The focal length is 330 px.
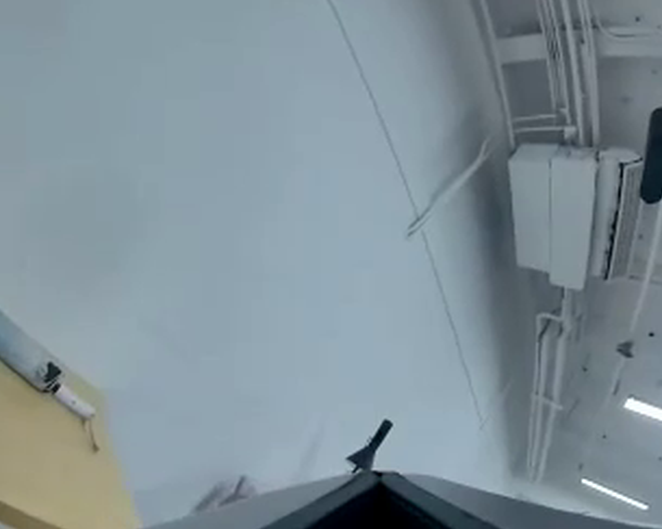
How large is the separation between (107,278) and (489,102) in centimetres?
221.0

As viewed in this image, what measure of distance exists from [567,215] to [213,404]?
6.914 ft

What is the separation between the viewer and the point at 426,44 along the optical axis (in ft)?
4.871

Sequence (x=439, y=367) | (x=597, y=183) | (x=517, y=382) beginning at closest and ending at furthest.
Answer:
1. (x=597, y=183)
2. (x=439, y=367)
3. (x=517, y=382)

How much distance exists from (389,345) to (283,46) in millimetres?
1391

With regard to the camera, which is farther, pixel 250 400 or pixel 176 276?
pixel 250 400

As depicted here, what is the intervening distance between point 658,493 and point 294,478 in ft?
21.952

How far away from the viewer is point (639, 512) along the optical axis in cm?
335.6

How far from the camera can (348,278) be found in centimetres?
138.3

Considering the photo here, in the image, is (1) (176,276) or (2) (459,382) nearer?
(1) (176,276)

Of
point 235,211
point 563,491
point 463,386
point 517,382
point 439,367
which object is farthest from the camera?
point 563,491

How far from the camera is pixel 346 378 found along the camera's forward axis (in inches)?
57.38

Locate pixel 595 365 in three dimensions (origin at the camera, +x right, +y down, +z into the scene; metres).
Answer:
(3.270, 1.183, 3.164)

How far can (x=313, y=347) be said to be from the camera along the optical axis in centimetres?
131.4

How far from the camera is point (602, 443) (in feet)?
12.184

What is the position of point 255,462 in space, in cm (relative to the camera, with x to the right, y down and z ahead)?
(-32.8, 79.3, 118.2)

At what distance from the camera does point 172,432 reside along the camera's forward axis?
96.0cm

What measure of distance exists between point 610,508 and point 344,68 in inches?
300.36

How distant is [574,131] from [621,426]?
175.91 inches

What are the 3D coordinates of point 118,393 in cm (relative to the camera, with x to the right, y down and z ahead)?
(-63.6, 35.9, 84.9)

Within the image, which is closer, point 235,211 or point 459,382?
point 235,211

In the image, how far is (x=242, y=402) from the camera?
1121 mm

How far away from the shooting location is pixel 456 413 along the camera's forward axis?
2372mm
